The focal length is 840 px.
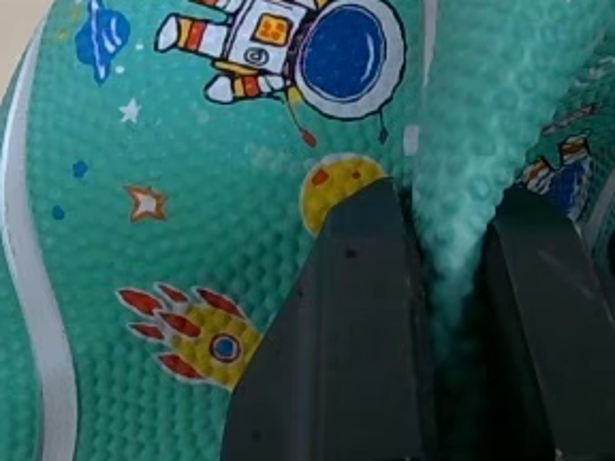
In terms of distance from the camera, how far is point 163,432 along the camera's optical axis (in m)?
0.117

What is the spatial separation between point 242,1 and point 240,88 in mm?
12

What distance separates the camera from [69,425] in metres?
0.120

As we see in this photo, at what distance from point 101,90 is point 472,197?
6.1 cm

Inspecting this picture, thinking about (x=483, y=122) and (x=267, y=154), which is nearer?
(x=483, y=122)

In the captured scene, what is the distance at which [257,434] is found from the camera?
0.210ft

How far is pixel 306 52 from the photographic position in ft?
0.364

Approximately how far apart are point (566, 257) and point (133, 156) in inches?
2.48

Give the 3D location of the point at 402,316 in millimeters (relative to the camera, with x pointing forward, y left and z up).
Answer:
(66, -7, -7)

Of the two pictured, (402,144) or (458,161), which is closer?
(458,161)

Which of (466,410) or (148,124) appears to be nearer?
(466,410)

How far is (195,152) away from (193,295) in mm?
19

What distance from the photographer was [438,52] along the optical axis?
8.8 centimetres

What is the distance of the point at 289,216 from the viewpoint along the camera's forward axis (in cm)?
11.1

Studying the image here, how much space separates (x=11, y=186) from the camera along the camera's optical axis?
121 mm

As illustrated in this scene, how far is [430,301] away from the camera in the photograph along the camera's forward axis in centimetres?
7.6

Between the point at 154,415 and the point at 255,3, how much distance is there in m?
0.057

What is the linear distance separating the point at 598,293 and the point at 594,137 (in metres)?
0.060

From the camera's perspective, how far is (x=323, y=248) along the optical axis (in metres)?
0.074

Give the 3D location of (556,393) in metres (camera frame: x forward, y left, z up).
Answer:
(0.062, -0.018, -0.012)

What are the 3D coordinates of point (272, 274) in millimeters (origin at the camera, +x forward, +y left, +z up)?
(113, 4, -6)
